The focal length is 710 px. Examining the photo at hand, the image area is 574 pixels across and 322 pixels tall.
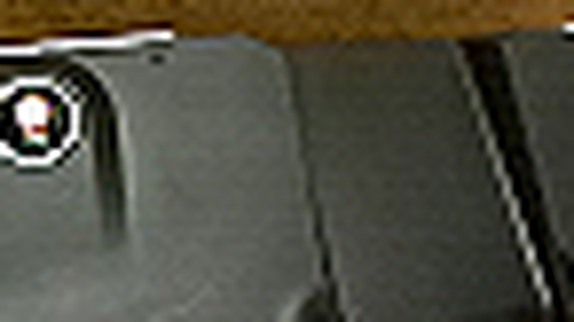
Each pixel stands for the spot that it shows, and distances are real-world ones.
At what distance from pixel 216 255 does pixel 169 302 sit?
0.134 feet

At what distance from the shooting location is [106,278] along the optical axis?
45.0 centimetres

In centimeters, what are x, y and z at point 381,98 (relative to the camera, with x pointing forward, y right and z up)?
(57.9, 7.8, 5.2)

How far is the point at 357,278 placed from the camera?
1.693 feet

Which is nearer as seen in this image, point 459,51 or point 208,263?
point 208,263

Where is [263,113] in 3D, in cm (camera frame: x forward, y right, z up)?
(50.1, -1.6, 3.3)

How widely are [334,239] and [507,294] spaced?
5.63 inches

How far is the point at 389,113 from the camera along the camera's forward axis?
57.4 centimetres

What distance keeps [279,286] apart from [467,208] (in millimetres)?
179

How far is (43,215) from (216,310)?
12.1 cm

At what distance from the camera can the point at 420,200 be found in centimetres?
55.2

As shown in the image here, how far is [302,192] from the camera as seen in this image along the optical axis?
0.492 meters

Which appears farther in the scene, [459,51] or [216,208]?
[459,51]

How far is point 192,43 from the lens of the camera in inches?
19.67

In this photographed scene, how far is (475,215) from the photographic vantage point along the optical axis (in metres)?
0.559

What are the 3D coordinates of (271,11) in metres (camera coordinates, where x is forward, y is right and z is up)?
(0.760, -0.016, 0.160)

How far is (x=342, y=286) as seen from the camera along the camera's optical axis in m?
0.512

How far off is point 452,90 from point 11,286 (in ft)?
1.215

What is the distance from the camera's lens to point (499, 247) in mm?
555

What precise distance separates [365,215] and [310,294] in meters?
0.090
